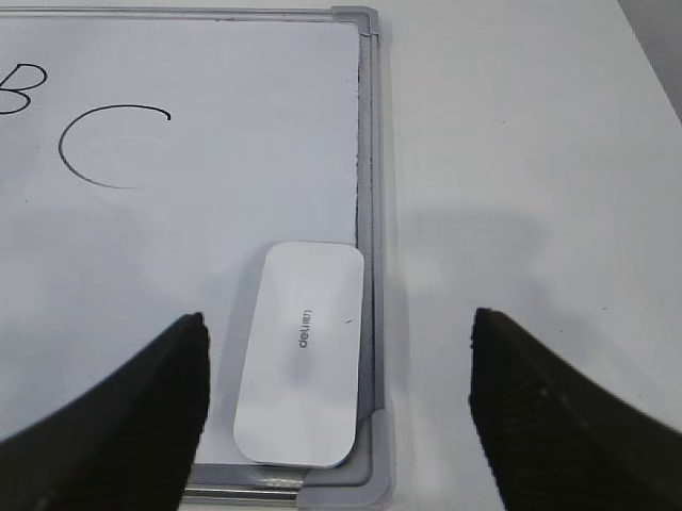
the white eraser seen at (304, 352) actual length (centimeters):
13.2
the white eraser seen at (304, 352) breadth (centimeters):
6.1
